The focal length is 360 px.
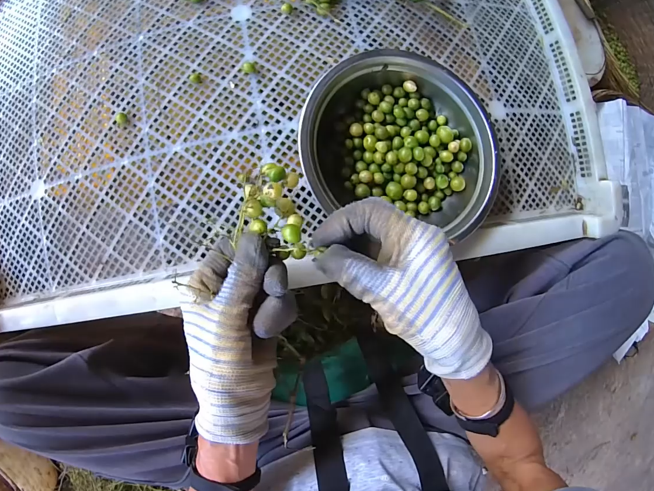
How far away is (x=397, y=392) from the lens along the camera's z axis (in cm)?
40.3

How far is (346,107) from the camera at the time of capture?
13.18 inches

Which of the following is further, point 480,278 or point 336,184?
point 480,278

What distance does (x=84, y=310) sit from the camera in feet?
0.922

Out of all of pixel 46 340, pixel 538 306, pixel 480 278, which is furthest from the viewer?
pixel 480 278

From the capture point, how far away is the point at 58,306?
0.279m

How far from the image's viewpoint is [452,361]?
22.5 cm

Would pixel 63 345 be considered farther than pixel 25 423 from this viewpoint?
Yes

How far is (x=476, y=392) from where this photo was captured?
25.6cm

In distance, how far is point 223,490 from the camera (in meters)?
0.240

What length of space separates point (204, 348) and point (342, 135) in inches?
8.81

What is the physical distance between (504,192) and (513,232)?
5.6cm

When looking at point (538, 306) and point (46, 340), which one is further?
point (538, 306)

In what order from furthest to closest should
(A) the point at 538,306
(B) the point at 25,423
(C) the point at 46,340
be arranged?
(A) the point at 538,306 > (C) the point at 46,340 > (B) the point at 25,423

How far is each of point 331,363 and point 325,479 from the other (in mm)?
222

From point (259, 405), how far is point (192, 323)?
0.077 meters

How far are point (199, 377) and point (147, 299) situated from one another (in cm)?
11.4

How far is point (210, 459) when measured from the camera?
0.241 m

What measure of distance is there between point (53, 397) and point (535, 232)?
1.706 ft

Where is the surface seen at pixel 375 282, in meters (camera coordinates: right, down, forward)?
(0.031, 0.023, 0.229)

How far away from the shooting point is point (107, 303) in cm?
28.6

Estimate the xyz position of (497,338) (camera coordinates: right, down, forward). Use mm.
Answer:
(199, 101, 370)

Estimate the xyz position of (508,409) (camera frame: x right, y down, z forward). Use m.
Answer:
(0.175, 0.146, 0.280)
